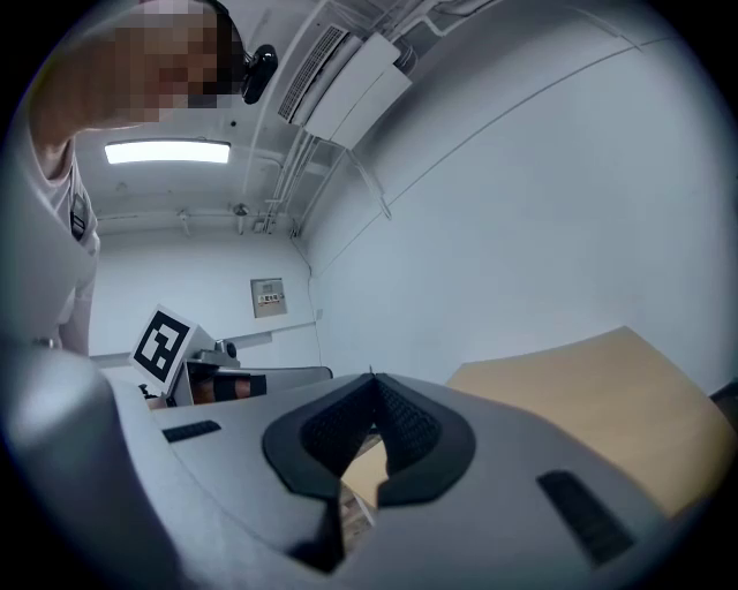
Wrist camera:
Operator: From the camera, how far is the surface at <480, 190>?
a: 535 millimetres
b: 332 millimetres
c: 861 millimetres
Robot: c
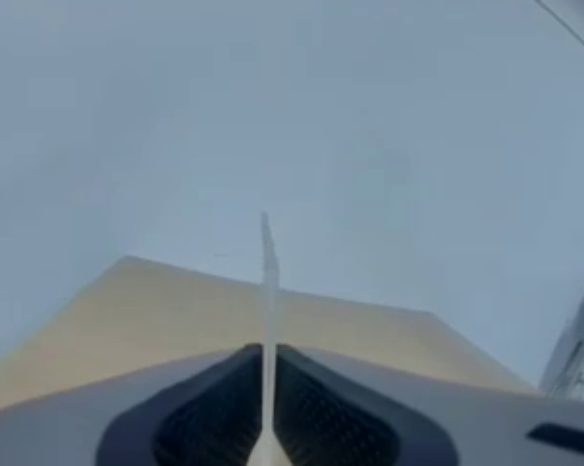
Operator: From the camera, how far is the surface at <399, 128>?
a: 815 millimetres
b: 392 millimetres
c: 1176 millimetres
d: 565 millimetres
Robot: a
